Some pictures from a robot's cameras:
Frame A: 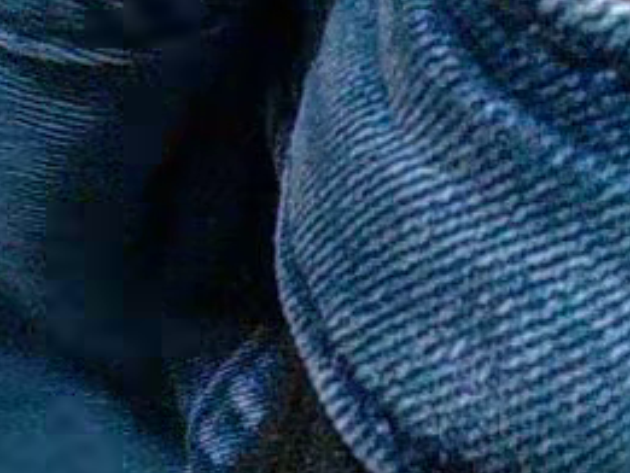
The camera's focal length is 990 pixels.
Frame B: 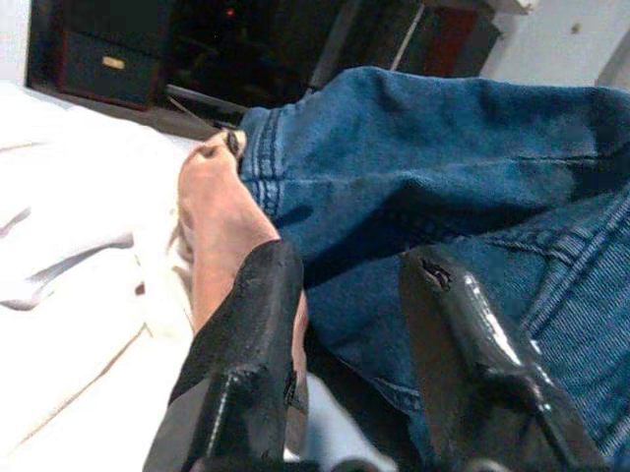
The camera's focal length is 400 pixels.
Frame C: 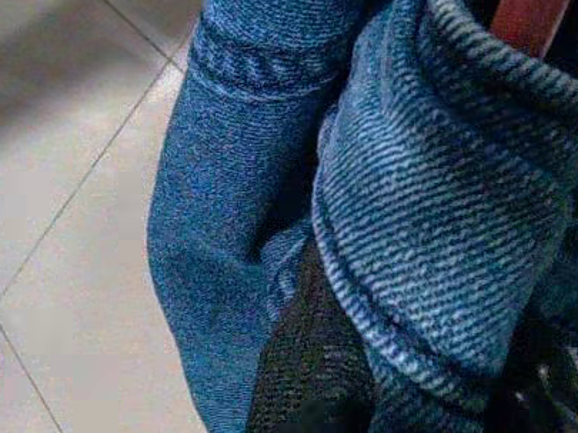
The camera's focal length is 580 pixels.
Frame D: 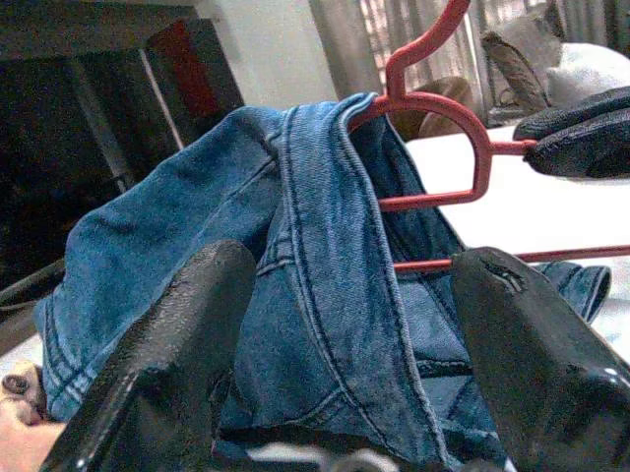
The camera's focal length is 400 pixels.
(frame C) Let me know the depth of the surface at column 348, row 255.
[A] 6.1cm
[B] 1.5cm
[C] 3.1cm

A

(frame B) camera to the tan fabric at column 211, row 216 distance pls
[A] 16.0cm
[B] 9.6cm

A

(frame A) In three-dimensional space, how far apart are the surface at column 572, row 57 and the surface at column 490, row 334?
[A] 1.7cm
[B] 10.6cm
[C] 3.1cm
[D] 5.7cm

A

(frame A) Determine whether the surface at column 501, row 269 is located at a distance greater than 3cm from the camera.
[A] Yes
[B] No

A

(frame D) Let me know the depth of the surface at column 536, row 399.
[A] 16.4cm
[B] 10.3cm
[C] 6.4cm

C

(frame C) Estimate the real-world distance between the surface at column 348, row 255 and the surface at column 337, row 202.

0.6cm

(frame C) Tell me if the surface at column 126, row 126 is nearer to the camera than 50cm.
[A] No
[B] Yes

A

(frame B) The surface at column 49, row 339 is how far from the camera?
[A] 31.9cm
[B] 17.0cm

B

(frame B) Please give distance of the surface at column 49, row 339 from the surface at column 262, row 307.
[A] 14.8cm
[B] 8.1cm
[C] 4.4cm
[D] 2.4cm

A

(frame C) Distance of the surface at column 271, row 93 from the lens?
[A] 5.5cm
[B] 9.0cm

B

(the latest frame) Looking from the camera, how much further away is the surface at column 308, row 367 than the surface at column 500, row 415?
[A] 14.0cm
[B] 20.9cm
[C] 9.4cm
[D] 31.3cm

C

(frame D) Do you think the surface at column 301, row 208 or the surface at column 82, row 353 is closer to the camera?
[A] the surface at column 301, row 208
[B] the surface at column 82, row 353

A

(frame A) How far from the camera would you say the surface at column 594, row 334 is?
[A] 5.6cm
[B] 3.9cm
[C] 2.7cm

A

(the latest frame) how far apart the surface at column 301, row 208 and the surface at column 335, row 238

1.8cm

